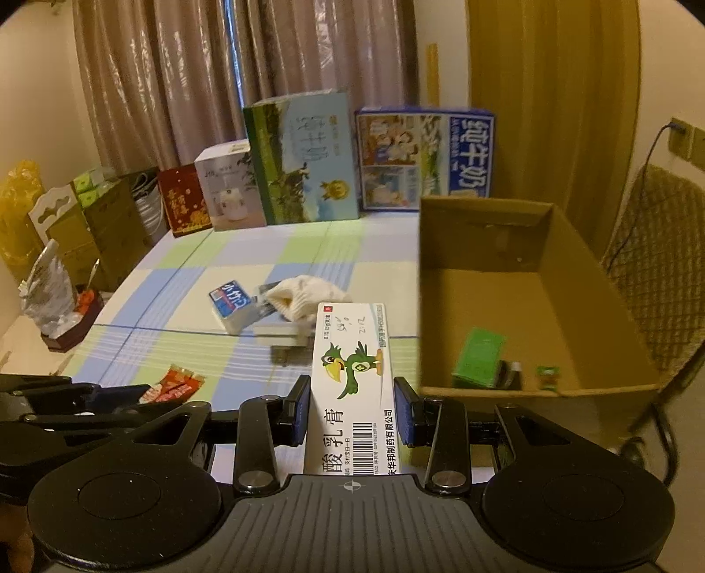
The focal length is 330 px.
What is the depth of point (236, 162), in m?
0.61
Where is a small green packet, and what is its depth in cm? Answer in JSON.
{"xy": [478, 361], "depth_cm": 24.1}
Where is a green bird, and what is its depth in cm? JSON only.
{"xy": [358, 362], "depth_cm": 14.5}
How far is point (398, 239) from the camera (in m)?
0.61
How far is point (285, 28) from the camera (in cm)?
106.3
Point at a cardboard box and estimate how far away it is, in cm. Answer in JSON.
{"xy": [224, 165], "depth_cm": 61.0}
